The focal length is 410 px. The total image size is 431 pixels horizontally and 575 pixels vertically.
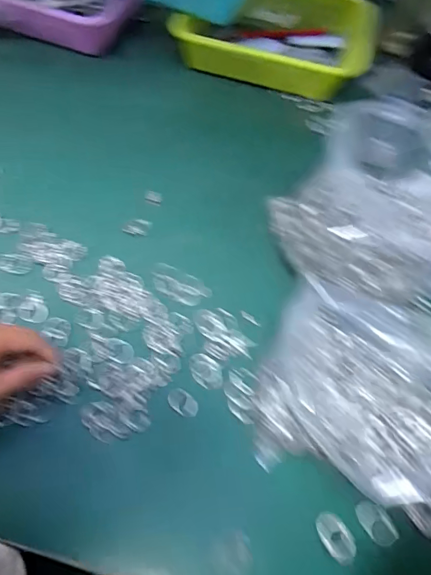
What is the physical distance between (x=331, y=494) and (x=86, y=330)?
0.262 m

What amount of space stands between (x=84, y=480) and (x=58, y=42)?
0.633 metres

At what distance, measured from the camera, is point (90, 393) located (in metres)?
0.390

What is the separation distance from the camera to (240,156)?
1.798ft

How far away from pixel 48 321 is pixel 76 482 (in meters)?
0.152

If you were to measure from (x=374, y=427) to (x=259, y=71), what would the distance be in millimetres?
477

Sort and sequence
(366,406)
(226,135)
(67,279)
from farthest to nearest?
(226,135) → (67,279) → (366,406)

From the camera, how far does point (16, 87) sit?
1.812 ft

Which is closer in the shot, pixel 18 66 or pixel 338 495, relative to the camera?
pixel 338 495

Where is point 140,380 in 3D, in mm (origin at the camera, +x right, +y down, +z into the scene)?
(-76, 87, 400)

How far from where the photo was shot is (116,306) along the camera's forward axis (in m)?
0.428

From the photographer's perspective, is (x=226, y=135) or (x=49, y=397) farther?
(x=226, y=135)

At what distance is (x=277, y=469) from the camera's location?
0.396 metres

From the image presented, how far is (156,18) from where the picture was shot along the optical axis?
0.653m

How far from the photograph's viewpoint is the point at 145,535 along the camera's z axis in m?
0.368

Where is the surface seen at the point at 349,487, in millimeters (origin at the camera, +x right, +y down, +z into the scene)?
(106, 165, 394)

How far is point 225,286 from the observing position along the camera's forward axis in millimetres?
463

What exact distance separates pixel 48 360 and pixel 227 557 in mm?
215

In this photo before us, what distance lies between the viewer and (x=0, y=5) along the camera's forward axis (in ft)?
1.735

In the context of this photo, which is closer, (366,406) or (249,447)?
(366,406)

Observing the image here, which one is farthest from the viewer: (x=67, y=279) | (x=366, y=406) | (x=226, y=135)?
(x=226, y=135)

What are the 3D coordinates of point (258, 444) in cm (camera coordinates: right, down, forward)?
(3.3, 13.8, 40.1)

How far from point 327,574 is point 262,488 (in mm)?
70
